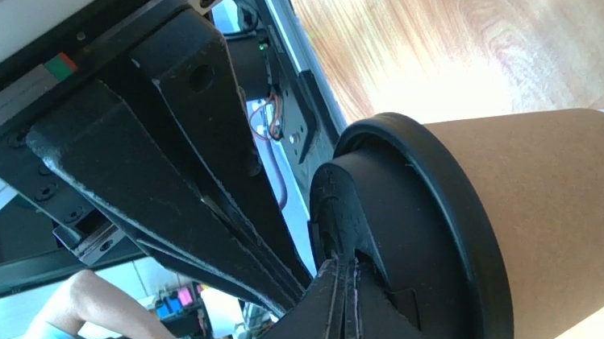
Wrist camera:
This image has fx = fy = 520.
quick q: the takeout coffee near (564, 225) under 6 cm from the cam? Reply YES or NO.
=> NO.
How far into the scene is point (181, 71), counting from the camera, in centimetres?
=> 13.1
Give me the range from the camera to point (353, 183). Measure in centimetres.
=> 13.0
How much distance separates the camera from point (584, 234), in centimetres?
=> 13.0
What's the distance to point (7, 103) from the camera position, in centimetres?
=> 12.5
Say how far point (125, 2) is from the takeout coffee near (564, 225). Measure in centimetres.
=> 12.5
